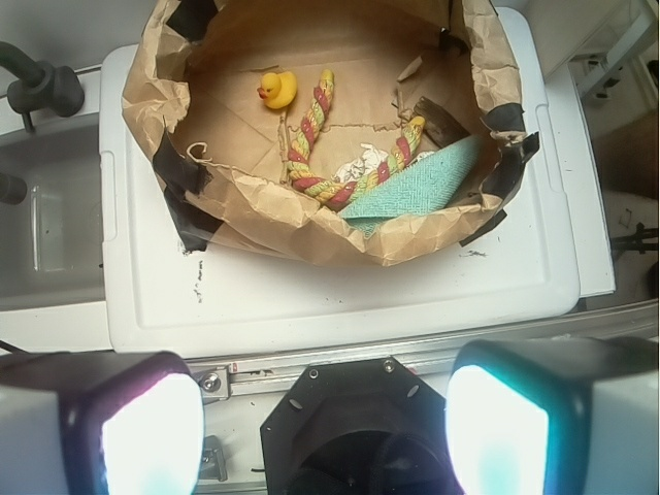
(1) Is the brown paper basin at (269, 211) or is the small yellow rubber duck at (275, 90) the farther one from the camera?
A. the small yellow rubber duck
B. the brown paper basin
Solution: A
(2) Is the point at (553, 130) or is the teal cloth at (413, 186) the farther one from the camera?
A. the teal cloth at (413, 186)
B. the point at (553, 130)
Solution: B
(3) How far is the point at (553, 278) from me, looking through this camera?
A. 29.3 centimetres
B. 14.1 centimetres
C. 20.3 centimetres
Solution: A
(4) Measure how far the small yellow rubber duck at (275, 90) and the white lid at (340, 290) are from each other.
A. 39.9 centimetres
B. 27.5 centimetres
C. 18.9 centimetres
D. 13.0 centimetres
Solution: C
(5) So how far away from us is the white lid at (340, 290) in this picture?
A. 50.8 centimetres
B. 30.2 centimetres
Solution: B
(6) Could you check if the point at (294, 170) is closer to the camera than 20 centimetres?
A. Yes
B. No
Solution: B
